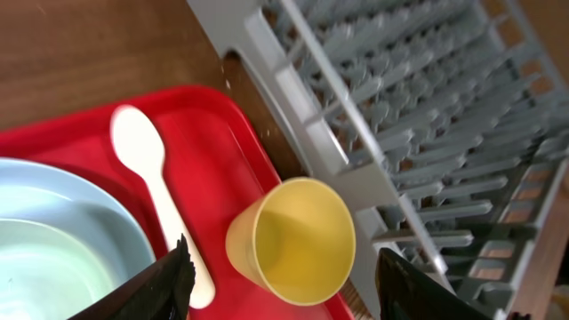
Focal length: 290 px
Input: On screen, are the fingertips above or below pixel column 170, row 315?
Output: Above.
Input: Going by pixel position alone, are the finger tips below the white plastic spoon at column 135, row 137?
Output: Yes.
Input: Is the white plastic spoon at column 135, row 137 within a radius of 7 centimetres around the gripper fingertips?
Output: No.
